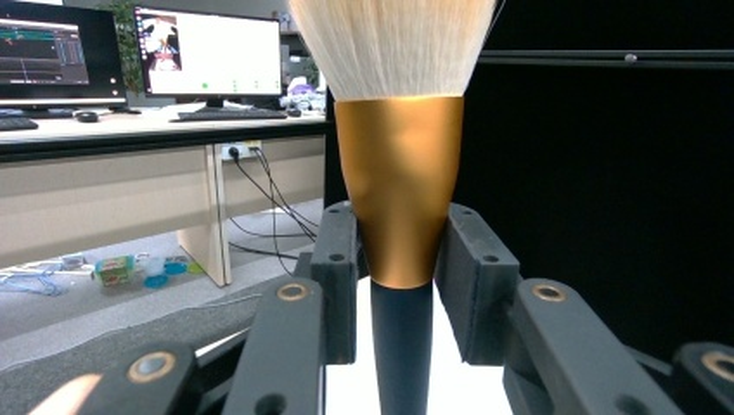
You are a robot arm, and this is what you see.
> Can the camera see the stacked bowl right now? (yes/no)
no
